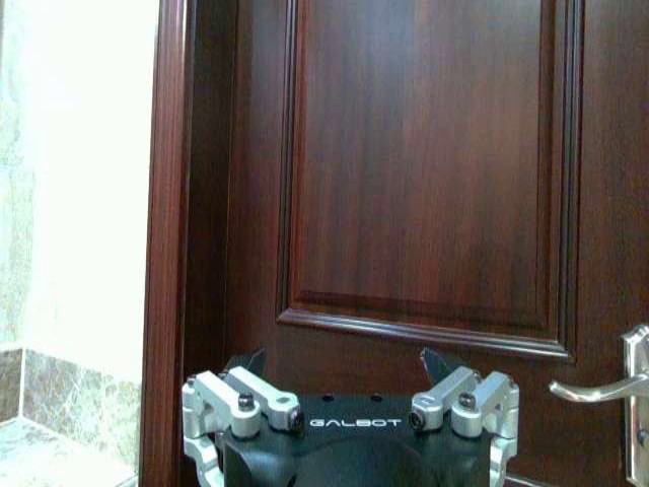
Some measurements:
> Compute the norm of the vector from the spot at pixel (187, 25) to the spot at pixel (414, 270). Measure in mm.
Around 460 mm
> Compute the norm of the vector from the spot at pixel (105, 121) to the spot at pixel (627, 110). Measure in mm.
Around 855 mm
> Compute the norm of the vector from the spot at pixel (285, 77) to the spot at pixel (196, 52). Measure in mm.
Around 148 mm
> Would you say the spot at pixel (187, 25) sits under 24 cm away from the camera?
No
